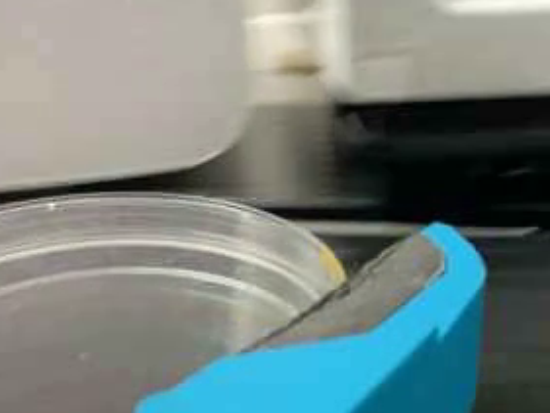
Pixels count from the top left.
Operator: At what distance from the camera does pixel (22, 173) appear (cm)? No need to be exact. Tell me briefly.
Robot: Looking through the camera, pixel (22, 173) is about 36 centimetres away.
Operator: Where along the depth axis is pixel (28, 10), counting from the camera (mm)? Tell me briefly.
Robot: From where the picture was taken, pixel (28, 10) is about 336 millimetres away.
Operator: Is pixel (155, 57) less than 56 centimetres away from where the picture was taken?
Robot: yes
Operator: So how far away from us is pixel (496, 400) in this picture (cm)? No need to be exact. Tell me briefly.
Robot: Seen from the camera, pixel (496, 400) lies at a depth of 21 centimetres.
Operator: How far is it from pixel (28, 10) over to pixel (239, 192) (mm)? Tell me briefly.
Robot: Going straight from pixel (28, 10) to pixel (239, 192) covers 103 millimetres.
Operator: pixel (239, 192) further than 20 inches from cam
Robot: no
